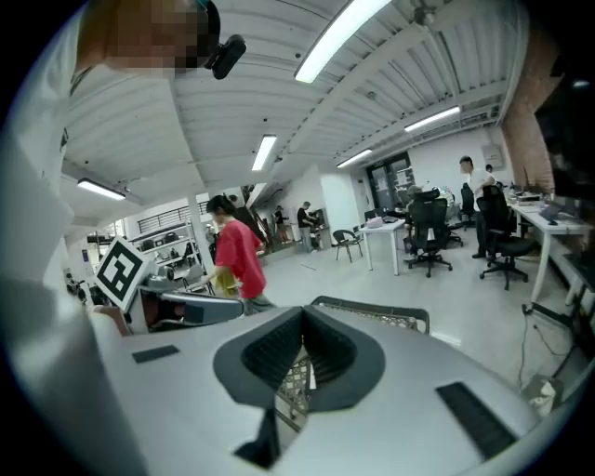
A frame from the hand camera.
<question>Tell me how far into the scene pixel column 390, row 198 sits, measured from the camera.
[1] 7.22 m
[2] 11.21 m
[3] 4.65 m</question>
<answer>[3] 4.65 m</answer>
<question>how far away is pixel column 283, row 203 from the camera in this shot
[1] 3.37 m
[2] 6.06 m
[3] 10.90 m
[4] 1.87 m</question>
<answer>[2] 6.06 m</answer>
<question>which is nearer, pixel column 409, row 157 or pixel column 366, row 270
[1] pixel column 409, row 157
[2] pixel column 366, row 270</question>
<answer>[2] pixel column 366, row 270</answer>
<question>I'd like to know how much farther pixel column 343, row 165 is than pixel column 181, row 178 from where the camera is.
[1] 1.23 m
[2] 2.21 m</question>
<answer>[1] 1.23 m</answer>
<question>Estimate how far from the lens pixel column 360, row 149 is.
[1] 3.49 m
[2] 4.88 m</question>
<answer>[1] 3.49 m</answer>
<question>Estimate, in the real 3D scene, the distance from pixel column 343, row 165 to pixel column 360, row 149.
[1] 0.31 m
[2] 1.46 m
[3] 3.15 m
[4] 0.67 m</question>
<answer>[4] 0.67 m</answer>
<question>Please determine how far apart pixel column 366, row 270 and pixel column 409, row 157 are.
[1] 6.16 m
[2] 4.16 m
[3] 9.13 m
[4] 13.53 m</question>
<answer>[2] 4.16 m</answer>
